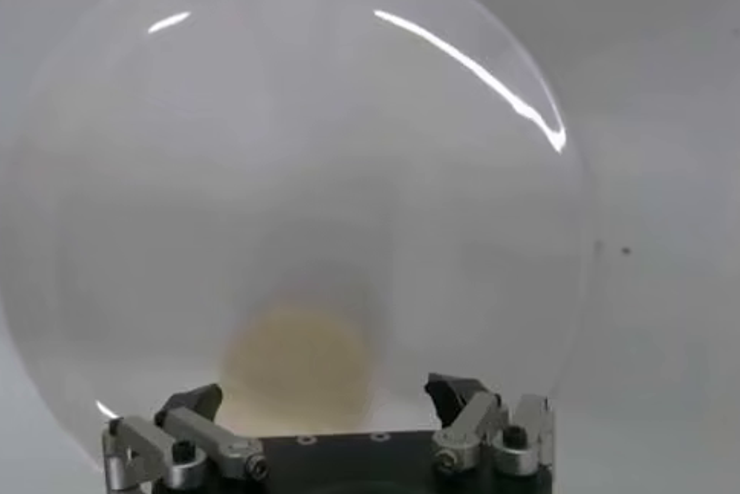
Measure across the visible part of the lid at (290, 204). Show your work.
Physical size ≈ 31.7 cm
Edge pixels: (0, 229), (585, 180)
Apparent size = √((585 - 0)² + (229 - 180)²) = 587 px
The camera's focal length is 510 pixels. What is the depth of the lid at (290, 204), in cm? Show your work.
Depth = focal length · physical size / apparent size = 510 · 31.7 / 587 = 27.5 cm
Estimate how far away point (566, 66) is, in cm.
29.9
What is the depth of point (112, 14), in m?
0.265
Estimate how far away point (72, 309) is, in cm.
26.7
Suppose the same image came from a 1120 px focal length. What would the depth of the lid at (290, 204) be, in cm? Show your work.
Depth = focal length · physical size / apparent size = 1120 · 31.7 / 587 = 60.5 cm
